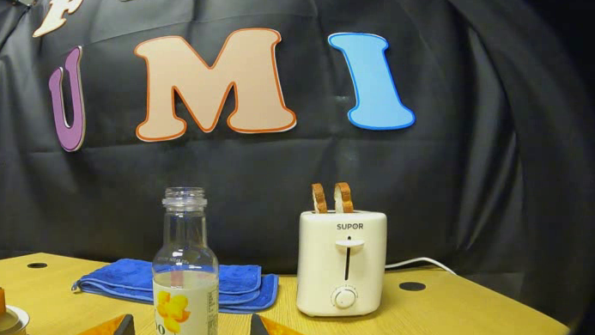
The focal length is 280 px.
<question>camera to the surface at [162, 132] distance pls</question>
<answer>596 mm.</answer>
<question>Is the surface at [74, 200] further back in the scene than the surface at [202, 222]? True or false?</question>
<answer>True.</answer>
<question>Answer this for the image: the surface at [399, 153] closer to the camera than the surface at [88, 313]? True or false?</question>
<answer>False.</answer>
<question>Estimate how far from the lens the surface at [39, 304] is.</question>
<answer>242 mm.</answer>
<question>Now find how far the surface at [325, 326] is from the surface at [39, 304].</question>
<answer>470 mm.</answer>
<question>How far away does the surface at [325, 326] sit from the point where this was shot?</question>
<answer>329 mm.</answer>
